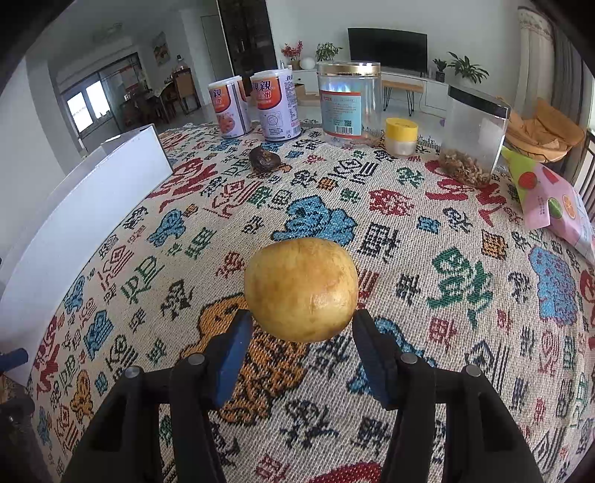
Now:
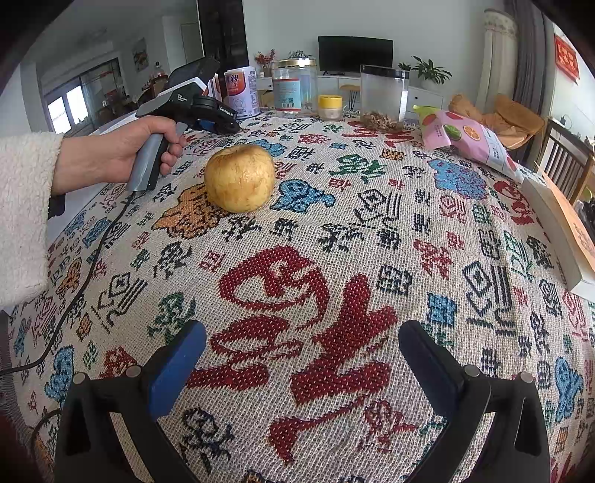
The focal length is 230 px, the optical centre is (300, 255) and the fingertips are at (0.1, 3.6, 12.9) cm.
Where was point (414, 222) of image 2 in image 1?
[513, 394]
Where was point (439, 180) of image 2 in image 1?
[542, 300]
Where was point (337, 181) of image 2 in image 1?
[440, 325]
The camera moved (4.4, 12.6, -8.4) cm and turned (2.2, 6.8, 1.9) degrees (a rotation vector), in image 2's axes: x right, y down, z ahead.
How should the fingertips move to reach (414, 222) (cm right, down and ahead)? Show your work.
Match in image 1: (513, 394)
Lens distortion: too large to triangulate
Estimated depth ≈ 18.1 cm
Right of the camera ≈ 9.9 cm
Down from the camera ≈ -2.9 cm
From the fingertips = (right, down, depth) - fingertips = (9.9, -2.9, 18.1) - (0.1, 3.6, 12.9) = (9.8, -6.5, 5.2) cm
Between the fingers? no
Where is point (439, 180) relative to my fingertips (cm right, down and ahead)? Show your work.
Match in image 1: (542, 300)
Lens distortion: too large to triangulate
Estimated depth ≈ 22.1 cm
Right of the camera ≈ 16.1 cm
Down from the camera ≈ -8.7 cm
From the fingertips = (right, down, depth) - fingertips = (16.1, -8.7, 22.1) - (0.1, 3.6, 12.9) = (16.0, -12.3, 9.2) cm
Between the fingers? no
